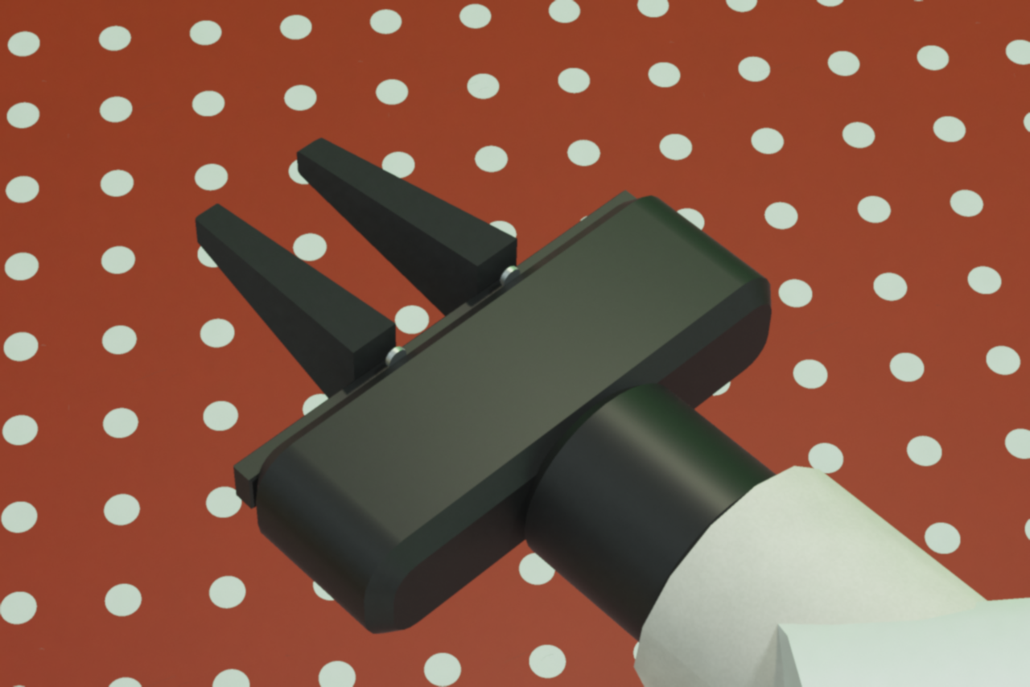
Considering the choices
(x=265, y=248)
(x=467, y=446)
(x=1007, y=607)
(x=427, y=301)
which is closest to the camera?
(x=1007, y=607)

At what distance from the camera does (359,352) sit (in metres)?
0.563

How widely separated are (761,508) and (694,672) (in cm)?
3.5

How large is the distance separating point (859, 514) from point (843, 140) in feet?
3.578

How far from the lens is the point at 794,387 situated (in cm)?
149.9

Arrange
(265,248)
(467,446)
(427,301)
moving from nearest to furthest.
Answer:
(467,446)
(265,248)
(427,301)

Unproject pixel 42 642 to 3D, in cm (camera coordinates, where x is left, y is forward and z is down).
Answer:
(25.2, 140.3, 15.9)

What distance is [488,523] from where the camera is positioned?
0.543 m

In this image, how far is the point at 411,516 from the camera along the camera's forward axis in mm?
533

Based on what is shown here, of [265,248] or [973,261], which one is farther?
[973,261]

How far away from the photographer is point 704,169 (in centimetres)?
158.3

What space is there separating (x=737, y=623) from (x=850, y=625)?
0.074 feet

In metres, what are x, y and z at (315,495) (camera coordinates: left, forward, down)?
(0.041, 0.538, 0.031)

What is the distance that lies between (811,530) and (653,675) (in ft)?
0.145

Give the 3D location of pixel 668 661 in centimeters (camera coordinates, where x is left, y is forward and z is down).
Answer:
(-3.0, 52.2, 6.3)

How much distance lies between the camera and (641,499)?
1.741 ft

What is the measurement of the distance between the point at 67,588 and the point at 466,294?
0.875 meters

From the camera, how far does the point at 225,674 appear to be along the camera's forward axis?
1395 millimetres

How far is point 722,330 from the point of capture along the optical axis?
1.876 ft

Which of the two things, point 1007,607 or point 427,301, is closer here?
point 1007,607

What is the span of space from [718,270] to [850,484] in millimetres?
903

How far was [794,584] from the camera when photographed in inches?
20.04

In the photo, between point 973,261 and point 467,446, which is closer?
point 467,446
